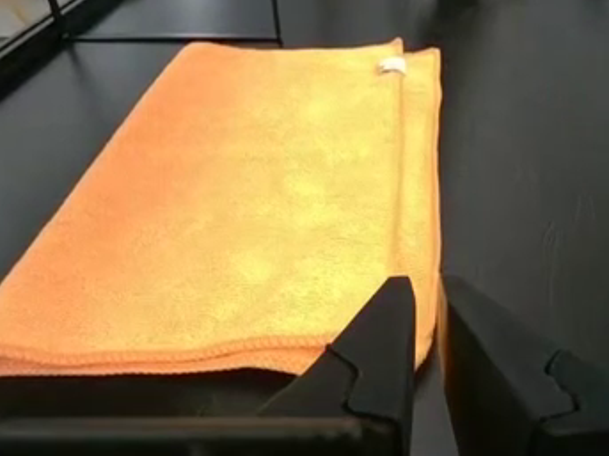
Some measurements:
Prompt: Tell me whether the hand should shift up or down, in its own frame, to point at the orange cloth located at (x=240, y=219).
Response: down

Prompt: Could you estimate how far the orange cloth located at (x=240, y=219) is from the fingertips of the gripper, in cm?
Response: 20.1 cm

